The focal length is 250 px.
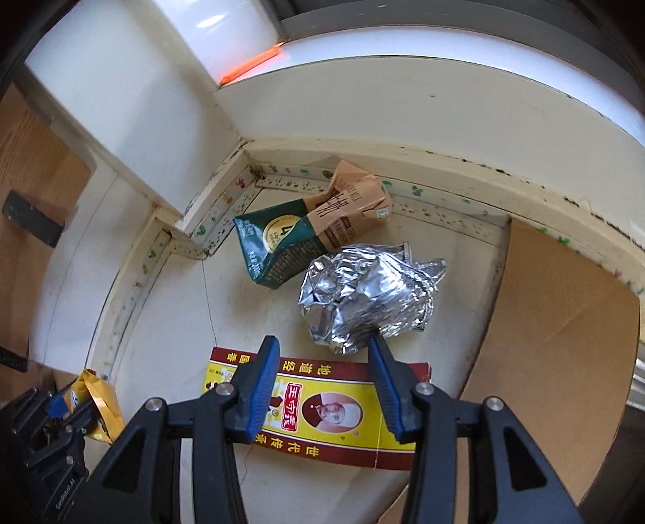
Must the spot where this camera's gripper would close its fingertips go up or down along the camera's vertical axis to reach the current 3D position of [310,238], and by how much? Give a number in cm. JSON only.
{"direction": "up", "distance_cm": 6.0}

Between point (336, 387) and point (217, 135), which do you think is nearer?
point (336, 387)

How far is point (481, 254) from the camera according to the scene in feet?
0.478

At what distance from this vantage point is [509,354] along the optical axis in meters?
0.108

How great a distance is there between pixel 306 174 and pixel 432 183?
0.116 meters

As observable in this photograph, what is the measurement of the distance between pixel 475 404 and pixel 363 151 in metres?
0.171

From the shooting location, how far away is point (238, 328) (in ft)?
0.614

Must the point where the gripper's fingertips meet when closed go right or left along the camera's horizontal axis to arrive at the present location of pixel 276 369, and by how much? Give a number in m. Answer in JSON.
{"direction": "left", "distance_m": 0.023}

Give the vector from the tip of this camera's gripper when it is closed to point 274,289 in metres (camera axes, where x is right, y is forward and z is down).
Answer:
(-0.039, 0.059, -0.027)

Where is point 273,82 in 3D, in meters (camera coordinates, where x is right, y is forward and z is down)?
(-0.037, 0.140, -0.145)

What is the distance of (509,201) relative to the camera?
0.411 feet

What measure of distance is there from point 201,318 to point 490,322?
0.226 m

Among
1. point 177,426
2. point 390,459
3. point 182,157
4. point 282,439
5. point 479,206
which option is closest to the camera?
point 177,426

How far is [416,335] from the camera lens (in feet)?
0.467

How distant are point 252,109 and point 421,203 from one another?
0.167 metres

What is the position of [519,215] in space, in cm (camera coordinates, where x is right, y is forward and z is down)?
(13.6, 12.7, -4.3)

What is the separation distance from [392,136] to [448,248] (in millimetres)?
88

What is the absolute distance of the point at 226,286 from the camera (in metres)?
0.208

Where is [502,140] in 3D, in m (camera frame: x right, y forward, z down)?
(0.105, 0.100, -0.080)

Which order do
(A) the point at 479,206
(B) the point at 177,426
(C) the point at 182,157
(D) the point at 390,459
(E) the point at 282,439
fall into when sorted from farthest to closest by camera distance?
(C) the point at 182,157 > (A) the point at 479,206 > (E) the point at 282,439 > (D) the point at 390,459 > (B) the point at 177,426

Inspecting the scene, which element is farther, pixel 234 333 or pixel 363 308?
pixel 234 333

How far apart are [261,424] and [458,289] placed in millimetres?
136

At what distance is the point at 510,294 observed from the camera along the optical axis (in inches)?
4.68

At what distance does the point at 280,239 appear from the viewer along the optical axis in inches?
6.69

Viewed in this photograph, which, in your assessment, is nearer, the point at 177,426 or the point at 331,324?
the point at 177,426

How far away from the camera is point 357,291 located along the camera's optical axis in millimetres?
118

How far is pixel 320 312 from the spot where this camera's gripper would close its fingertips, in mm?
18
